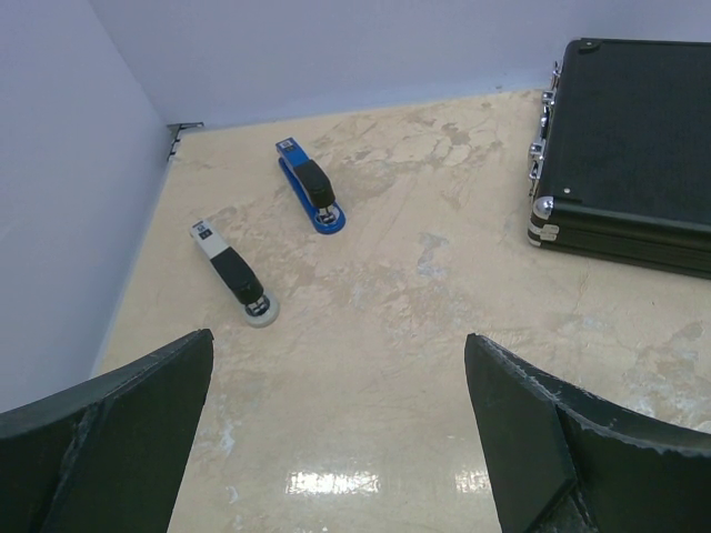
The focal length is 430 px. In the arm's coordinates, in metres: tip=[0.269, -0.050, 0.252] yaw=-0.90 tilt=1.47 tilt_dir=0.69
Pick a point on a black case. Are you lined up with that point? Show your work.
Black case: pixel (620, 150)
Going straight down, the gripper lands at: (401, 476)
Offset right in the image ~ 0.235 m
Offset up in the image ~ 0.270 m
Image right, in the arm's axes = (cos(yaw), sin(yaw)) = (cos(-0.90), sin(-0.90)) = (0.622, -0.783)
Image up, in the arm's axes = (-sin(yaw), cos(yaw)) = (0.783, 0.622)
Move = offset right * image right + offset up * image up = 0.235 * (0.622, -0.783) + 0.270 * (0.783, 0.622) = (0.358, -0.016) m
Goal = tip + move = (0.269, -0.050) + (0.358, -0.016) = (0.627, -0.066) m
Length of the move = sqrt(0.358**2 + (-0.016)**2) = 0.358 m
Lined up (within 0.02 m)? 0.358 >= 0.02, so no
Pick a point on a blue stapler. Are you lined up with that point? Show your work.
Blue stapler: pixel (309, 182)
Going straight down, the gripper lands at: (401, 476)
Offset right in the image ~ -0.077 m
Offset up in the image ~ 0.281 m
Image right, in the arm's axes = (cos(yaw), sin(yaw)) = (cos(-0.90), sin(-0.90)) = (0.622, -0.783)
Image up, in the arm's axes = (-sin(yaw), cos(yaw)) = (0.783, 0.622)
Move = offset right * image right + offset up * image up = -0.077 * (0.622, -0.783) + 0.281 * (0.783, 0.622) = (0.172, 0.235) m
Goal = tip + move = (0.269, -0.050) + (0.172, 0.235) = (0.441, 0.185) m
Length of the move = sqrt(0.172**2 + 0.235**2) = 0.291 m
Lined up (within 0.02 m)? 0.291 >= 0.02, so no
